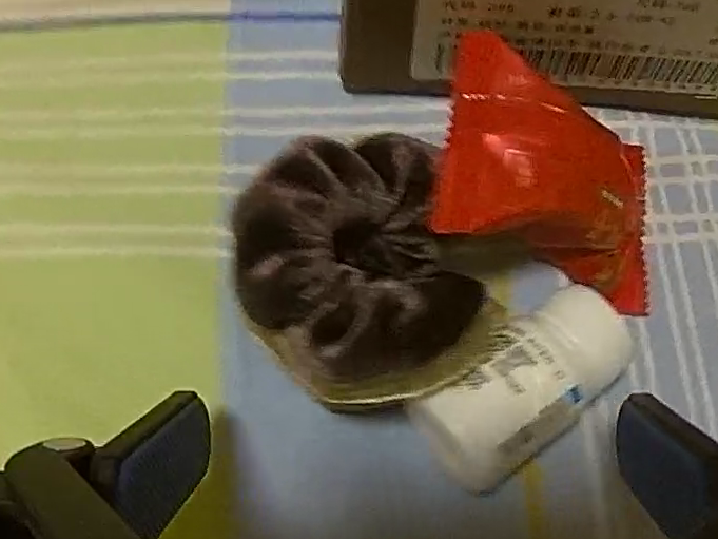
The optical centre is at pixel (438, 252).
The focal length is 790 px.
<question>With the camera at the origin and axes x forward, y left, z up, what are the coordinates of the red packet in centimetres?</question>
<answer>(17.0, -2.5, 1.1)</answer>
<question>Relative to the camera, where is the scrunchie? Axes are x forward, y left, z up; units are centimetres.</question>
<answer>(15.9, 1.6, -0.7)</answer>
